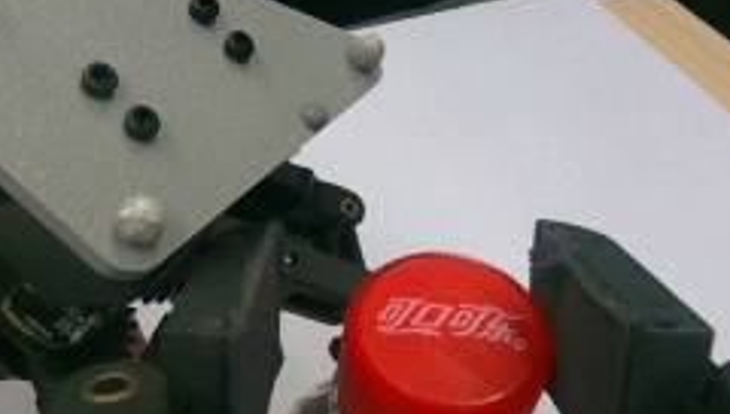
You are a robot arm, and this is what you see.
Could you work out the distance between the spot at (406,238) and the spot at (579,86)? Use centimeters. Leave out the unit.
20
depth of the spot at (406,238)
Use centimeters. Leave out the unit.
38
How far is the spot at (38,150) from where the picture was taken? Use centimeters. Leave out the unit.
6
Does the spot at (150,132) or the spot at (524,257) sit farther from the camera?
spot at (524,257)
I want the one farther from the camera, the spot at (396,74) or the spot at (272,77).
spot at (396,74)
Compute the depth of the spot at (579,86) in camera coordinates. Use centimeters. Leave out the unit.
48
I want to know how far the spot at (396,74) is from the spot at (38,150). Use centimeters. Leave out the unit.
43
